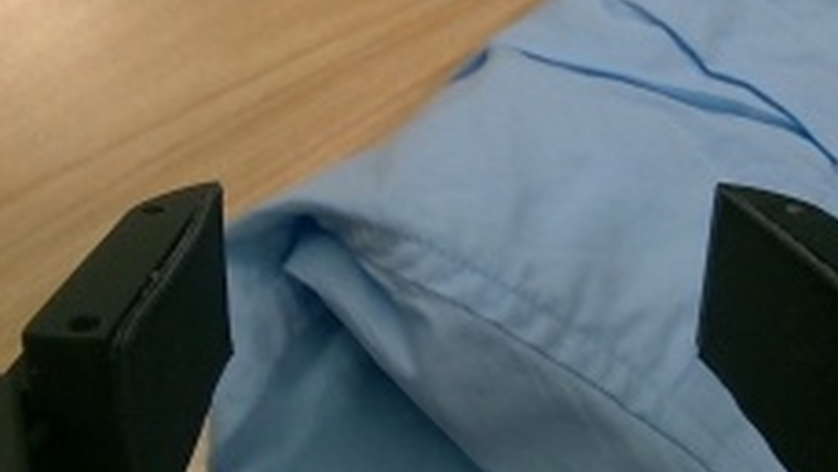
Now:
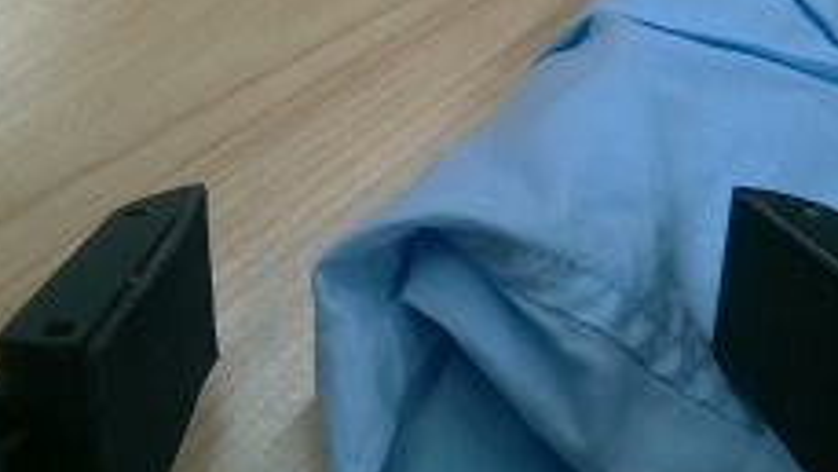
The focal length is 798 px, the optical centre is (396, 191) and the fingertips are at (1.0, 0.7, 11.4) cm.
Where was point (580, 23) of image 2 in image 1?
[479, 55]
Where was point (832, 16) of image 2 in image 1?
[704, 49]
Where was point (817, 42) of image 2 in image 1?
[688, 71]
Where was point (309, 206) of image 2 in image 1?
[240, 204]
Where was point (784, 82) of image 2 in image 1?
[646, 104]
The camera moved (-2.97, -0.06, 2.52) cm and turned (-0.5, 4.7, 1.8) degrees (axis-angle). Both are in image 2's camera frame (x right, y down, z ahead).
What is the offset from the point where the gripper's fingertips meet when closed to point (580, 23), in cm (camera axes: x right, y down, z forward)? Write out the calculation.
Match in image 1: (479, 55)
Lens distortion: small
Corrected for the turn = (479, 55) rotated by (0.5, -4.7, -1.8) degrees = (409, 47)
Disparity in x = 409 - 580 = -171 px
Pixels from centre = 409 - 396 = 13 px
Depth = (focal length * move right - pixels from centre * move ahead) / disparity = (798 * (-2.97) - 13 * 2.52) / (-171) = (-2370.06 - 32.76) / (-171) = -2402.82 / (-171) = 14.1 cm
Right of the camera = (x - centre x) * depth / focal length = (580 - 396) * 14.1 / 798 = 3.3 cm
Down from the camera = (y - centre y) * depth / focal length = (23 - 191) * 14.1 / 798 = -3.0 cm
Offset = (right, down, depth) - fingertips = (3.3, -3.0, 14.1) - (1.0, 0.7, 11.4) = (2.3, -3.7, 2.7) cm
If I closed now, would that point be between the fingertips? no
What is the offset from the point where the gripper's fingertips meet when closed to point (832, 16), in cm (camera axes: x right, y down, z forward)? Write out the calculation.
Match in image 1: (704, 49)
Lens distortion: small
Corrected for the turn = (704, 49) rotated by (0.5, -4.7, -1.8) degrees = (627, 37)
Disparity in x = 627 - 832 = -205 px
Pixels from centre = 627 - 396 = 231 px
Depth = (focal length * move right - pixels from centre * move ahead) / disparity = (798 * (-2.97) - 231 * 2.52) / (-205) = (-2370.06 - 582.12) / (-205) = -2952.18 / (-205) = 14.4 cm
Right of the camera = (x - centre x) * depth / focal length = (832 - 396) * 14.4 / 798 = 7.9 cm
Down from the camera = (y - centre y) * depth / focal length = (16 - 191) * 14.4 / 798 = -3.2 cm
Offset = (right, down, depth) - fingertips = (7.9, -3.2, 14.4) - (1.0, 0.7, 11.4) = (6.9, -3.9, 3.0) cm
If I closed now, would that point be between the fingertips? no
